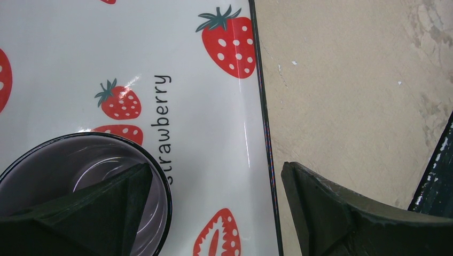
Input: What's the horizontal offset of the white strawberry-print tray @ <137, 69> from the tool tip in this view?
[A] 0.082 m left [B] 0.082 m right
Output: A
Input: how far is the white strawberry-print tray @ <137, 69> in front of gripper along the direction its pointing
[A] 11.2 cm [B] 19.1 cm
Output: A
